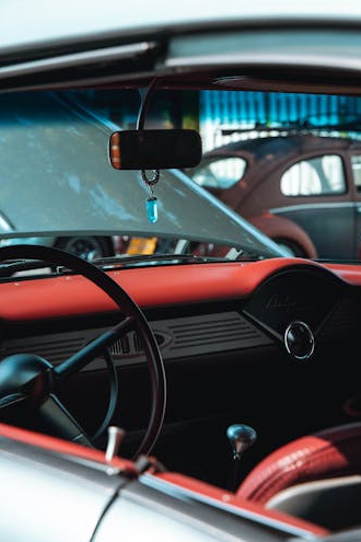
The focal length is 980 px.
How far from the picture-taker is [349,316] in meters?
3.28

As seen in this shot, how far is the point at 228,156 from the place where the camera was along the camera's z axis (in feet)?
36.0

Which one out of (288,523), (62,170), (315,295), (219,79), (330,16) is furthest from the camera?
(315,295)

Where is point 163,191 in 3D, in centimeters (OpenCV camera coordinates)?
(-6, -27, 325)

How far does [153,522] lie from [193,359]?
6.17 ft

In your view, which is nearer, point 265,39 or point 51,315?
point 265,39

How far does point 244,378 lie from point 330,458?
1.85 meters

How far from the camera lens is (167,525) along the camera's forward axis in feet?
4.26

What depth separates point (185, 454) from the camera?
2.94m

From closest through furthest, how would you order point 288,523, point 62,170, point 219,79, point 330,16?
point 330,16 → point 288,523 → point 219,79 → point 62,170

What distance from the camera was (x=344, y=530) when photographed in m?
1.30

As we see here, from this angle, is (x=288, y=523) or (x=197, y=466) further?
(x=197, y=466)

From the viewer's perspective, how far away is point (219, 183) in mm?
10944

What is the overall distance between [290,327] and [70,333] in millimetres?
742

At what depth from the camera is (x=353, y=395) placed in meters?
3.15

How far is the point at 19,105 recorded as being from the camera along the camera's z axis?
7.20ft

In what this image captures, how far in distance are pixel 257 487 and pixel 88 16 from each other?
28.0 inches

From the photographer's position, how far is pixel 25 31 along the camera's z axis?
1261mm

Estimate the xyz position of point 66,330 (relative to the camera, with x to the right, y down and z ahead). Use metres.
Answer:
(-0.35, 0.18, 2.96)

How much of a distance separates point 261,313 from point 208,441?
0.49 metres

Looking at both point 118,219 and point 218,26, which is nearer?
point 218,26

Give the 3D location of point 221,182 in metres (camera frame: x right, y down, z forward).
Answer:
(0.46, -0.99, 10.91)

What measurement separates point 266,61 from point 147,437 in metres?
1.10
